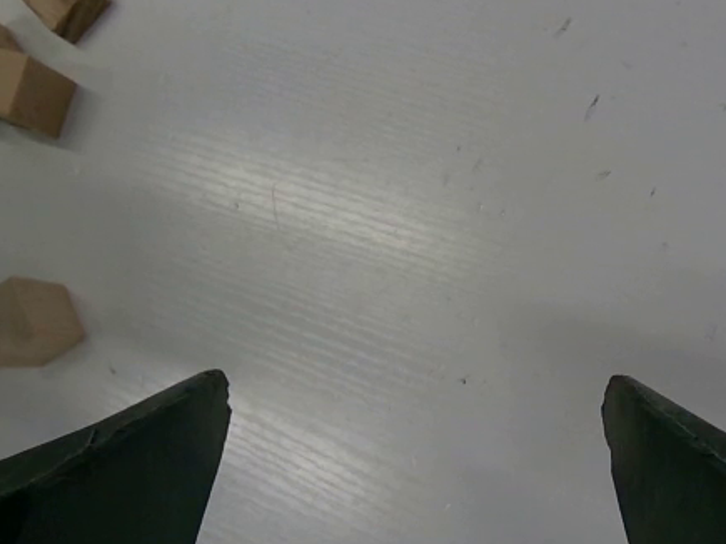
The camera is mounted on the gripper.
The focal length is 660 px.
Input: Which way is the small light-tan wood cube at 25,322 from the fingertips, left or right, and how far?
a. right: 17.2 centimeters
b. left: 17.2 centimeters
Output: b
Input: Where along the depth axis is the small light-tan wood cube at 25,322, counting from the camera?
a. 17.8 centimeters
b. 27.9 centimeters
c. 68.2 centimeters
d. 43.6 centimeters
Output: b
